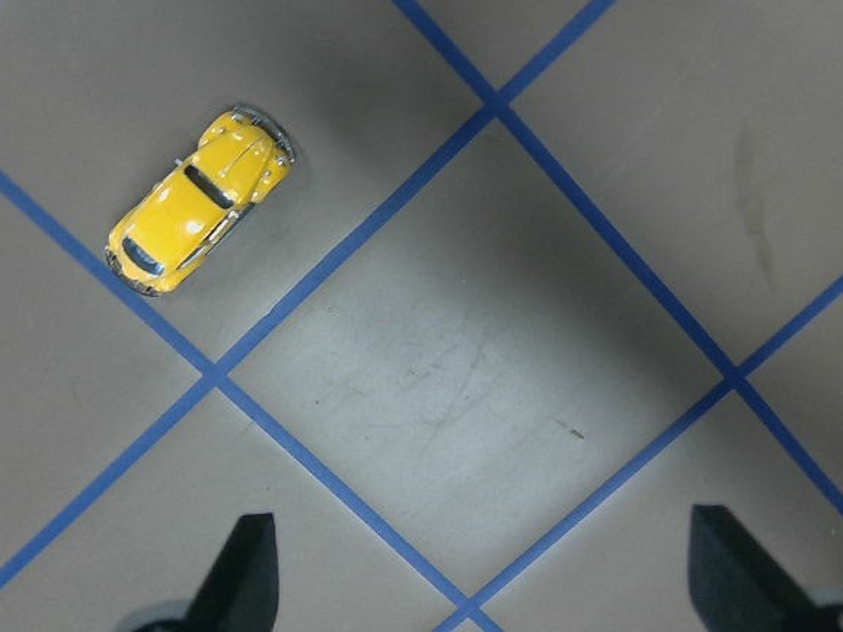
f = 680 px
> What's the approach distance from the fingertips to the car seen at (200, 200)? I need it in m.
approx. 0.211 m
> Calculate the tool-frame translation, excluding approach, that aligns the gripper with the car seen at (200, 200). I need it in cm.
left by 13.4 cm, up by 8.0 cm
